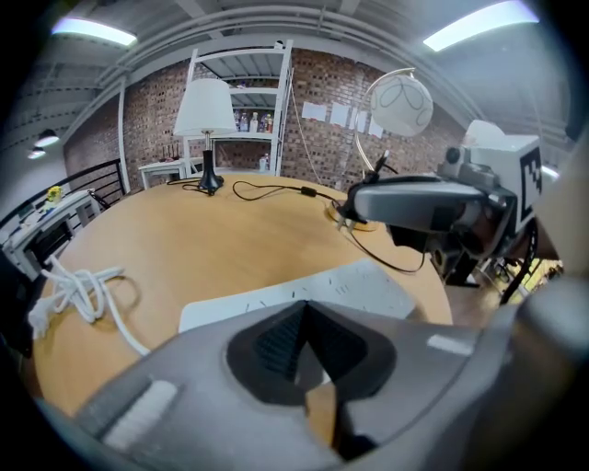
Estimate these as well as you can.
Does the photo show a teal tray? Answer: No
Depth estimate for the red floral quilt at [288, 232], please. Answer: I'd need a view that shows the red floral quilt, and this one doesn't.
Is a brick wall visible? Answer: Yes
is the surface at [276, 275] nearer to camera compared to the surface at [241, 175] Answer: Yes
Tell me if the surface at [186, 187] is beyond 90cm from the camera. Answer: No
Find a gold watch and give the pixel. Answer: I can't tell, because I don't see any gold watch.
